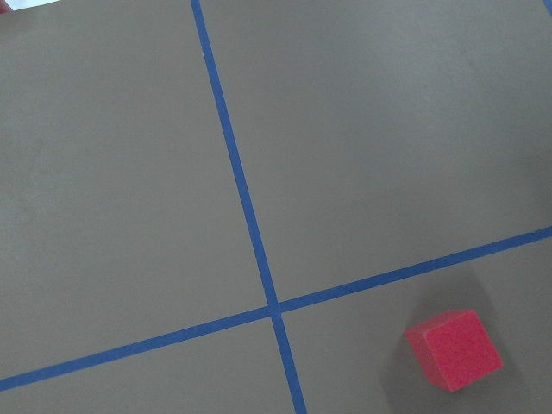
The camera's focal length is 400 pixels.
From where the camera stands, is the surface at 150,323 or the red block @ 454,350 closer? Answer: the red block @ 454,350
From the camera, how far is the surface at 161,191? Report lengths in centimetres. Roughly is fine. Answer: 41 cm
Can you tell how far the surface at 280,227 is from the camera? Report lengths in centimetres. Roughly is fine. Answer: 40 cm
